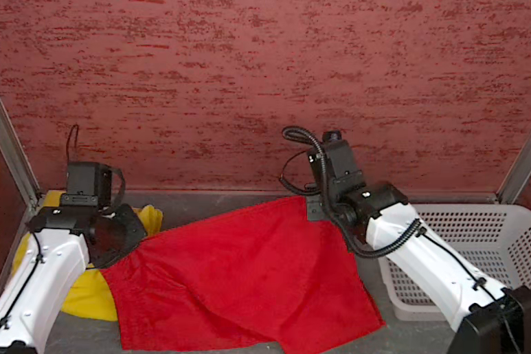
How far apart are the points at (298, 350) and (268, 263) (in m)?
0.176
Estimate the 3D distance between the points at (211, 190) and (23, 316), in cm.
81.0
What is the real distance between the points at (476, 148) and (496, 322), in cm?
77.2
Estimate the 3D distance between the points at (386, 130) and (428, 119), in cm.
9.4
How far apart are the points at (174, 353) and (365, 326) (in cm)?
37.9
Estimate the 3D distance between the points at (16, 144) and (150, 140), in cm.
30.8
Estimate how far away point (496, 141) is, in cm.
115.6
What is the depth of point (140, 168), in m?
1.212
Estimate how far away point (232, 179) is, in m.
1.241
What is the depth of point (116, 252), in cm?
81.0
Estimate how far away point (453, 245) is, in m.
0.606
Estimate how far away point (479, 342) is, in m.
0.517
